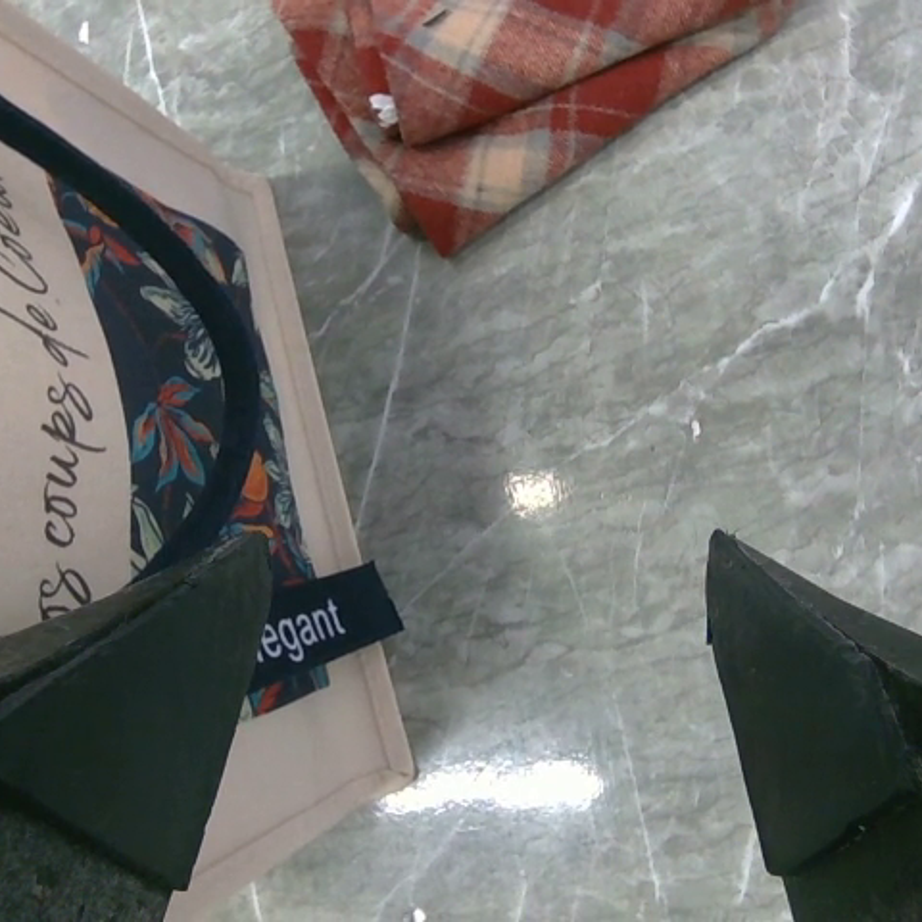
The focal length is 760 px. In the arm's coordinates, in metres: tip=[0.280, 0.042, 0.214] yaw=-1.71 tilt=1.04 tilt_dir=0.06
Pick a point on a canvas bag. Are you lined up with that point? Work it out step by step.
Canvas bag: pixel (2, 375)
Spot straight below the gripper: (650, 556)
Offset right in the picture ≈ -0.146 m
Offset up in the picture ≈ 0.048 m
Picture right, in the arm's axes = (cos(yaw), sin(yaw)) = (cos(-1.71), sin(-1.71)) = (-0.139, -0.990)
Picture up, in the arm's axes = (-sin(yaw), cos(yaw)) = (0.990, -0.139)
Move = offset right × picture right + offset up × picture up = -0.146 × (-0.139, -0.990) + 0.048 × (0.990, -0.139) = (0.068, 0.138) m
Target = tip + move = (0.280, 0.042) + (0.068, 0.138) = (0.348, 0.180) m
Length of the move = √(0.068² + 0.138²) = 0.154 m
Lined up (within 0.02 m)? 0.154 ≥ 0.02, so no
